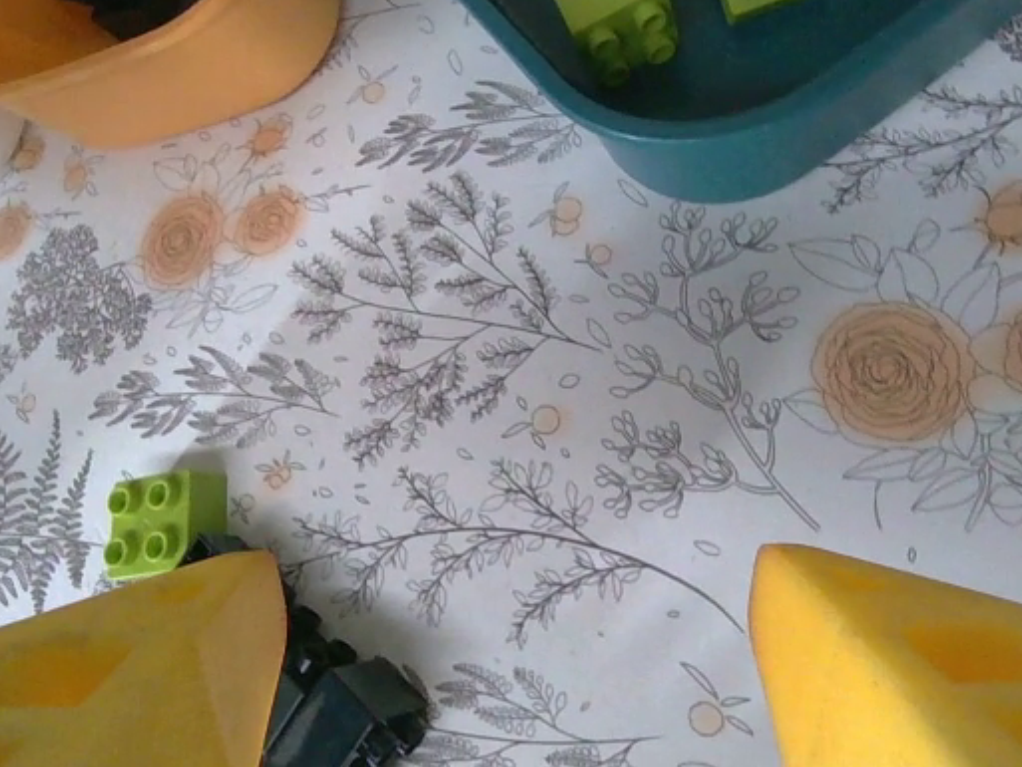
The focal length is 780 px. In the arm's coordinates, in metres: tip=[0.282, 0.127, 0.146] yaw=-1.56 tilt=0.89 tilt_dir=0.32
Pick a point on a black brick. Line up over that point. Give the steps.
Black brick: at (333, 714)
Spot straight below the gripper: (687, 600)
Offset right in the image ≈ -0.087 m
Offset up in the image ≈ -0.026 m
Image right, in the arm's axes = (cos(yaw), sin(yaw)) = (cos(-1.56), sin(-1.56)) = (0.011, -1.000)
Image up, in the arm's axes = (-sin(yaw), cos(yaw)) = (1.000, 0.011)
Move = offset right · image right + offset up · image up = -0.087 · (0.011, -1.000) + (-0.026) · (1.000, 0.011) = (-0.027, 0.087) m
Goal = tip + move = (0.282, 0.127) + (-0.027, 0.087) = (0.255, 0.214) m
Distance to move = √((-0.027)² + 0.087²) = 0.091 m
Lined up before the move (within 0.02 m)? 0.091 ≥ 0.02, so no
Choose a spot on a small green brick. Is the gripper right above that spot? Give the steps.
Small green brick: at (166, 520)
Spot straight below the gripper: (687, 600)
Offset right in the image ≈ -0.160 m
Offset up in the image ≈ 0.027 m
Image right, in the arm's axes = (cos(yaw), sin(yaw)) = (cos(-1.56), sin(-1.56)) = (0.011, -1.000)
Image up, in the arm's axes = (-sin(yaw), cos(yaw)) = (1.000, 0.011)
Move = offset right · image right + offset up · image up = -0.160 · (0.011, -1.000) + 0.027 · (1.000, 0.011) = (0.025, 0.160) m
Goal = tip + move = (0.282, 0.127) + (0.025, 0.160) = (0.307, 0.287) m
Distance to move = √(0.025² + 0.160²) = 0.162 m
Lined up (within 0.02 m)? 0.162 ≥ 0.02, so no
